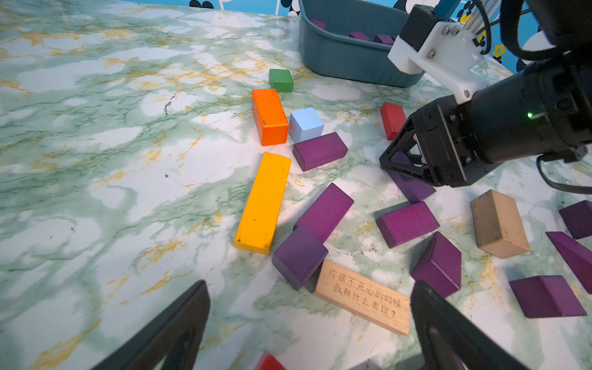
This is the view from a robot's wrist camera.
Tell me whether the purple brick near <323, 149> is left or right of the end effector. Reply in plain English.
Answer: Measured against the claw, the purple brick near <323, 149> lies right.
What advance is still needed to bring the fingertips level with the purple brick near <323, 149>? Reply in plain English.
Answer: Depth-wise, along the approach, the purple brick near <323, 149> lies in front of the fingers by 163 mm.
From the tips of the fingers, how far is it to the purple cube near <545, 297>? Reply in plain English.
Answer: Distance from the fingertips to the purple cube near <545, 297>: 235 mm.
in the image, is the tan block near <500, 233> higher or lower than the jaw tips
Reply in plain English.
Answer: In the image, the tan block near <500, 233> appears higher than the jaw tips.
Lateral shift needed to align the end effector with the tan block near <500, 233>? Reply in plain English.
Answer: I need to move sideways to line up with the tan block near <500, 233>, and the move is 195 mm right.
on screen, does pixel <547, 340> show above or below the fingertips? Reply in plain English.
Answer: In the frame, pixel <547, 340> is below the fingertips.
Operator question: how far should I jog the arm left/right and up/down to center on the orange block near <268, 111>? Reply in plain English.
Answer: In the plane at right angles to the fingers, the tool must move to align with the orange block near <268, 111> by 42 mm left and 42 mm up.
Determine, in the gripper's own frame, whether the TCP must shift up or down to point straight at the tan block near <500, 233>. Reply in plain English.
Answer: To aim directly at the tan block near <500, 233>, the end effector must shift, in its own frame, down.
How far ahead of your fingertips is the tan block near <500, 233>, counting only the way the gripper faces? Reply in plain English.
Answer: Projected onto the approach axis, the distance from the fingertips to the tan block near <500, 233> comes to 97 mm.
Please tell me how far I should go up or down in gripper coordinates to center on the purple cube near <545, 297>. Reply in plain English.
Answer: The TCP, moving up or down in the gripper's own frame to center on the purple cube near <545, 297>, needs to go 87 mm down.
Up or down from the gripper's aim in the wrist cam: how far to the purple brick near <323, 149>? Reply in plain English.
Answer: In the end effector's frame, the purple brick near <323, 149>'s up/down displacement from the approach line is 3 mm up.
